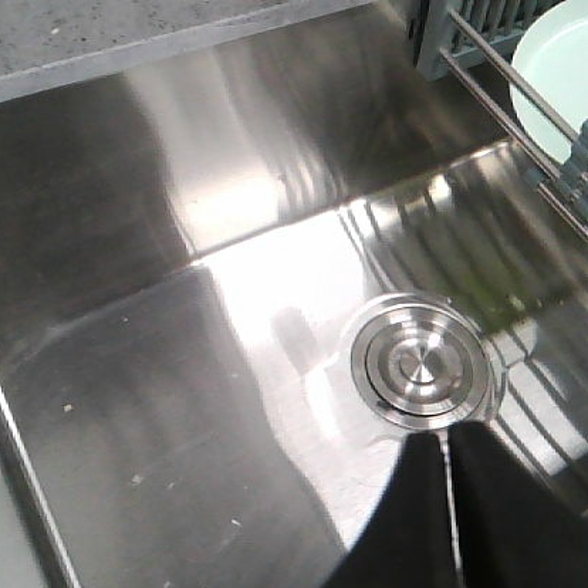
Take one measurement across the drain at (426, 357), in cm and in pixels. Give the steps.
True size ~ 10.2 cm
Edges: (358, 389), (475, 335)
Size in pixels = sqrt((475 - 358)**2 + (389 - 335)**2) = 129 px
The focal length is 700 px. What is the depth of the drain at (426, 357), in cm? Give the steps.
Depth = focal length * true size / size in pixels = 700 * 10.2 / 129 = 55.3 cm
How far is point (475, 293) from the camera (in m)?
0.563
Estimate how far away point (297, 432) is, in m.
0.483
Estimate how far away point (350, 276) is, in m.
0.554
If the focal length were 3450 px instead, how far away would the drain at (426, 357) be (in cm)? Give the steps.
Depth = focal length * true size / size in pixels = 3450 * 10.2 / 129 = 272.8 cm
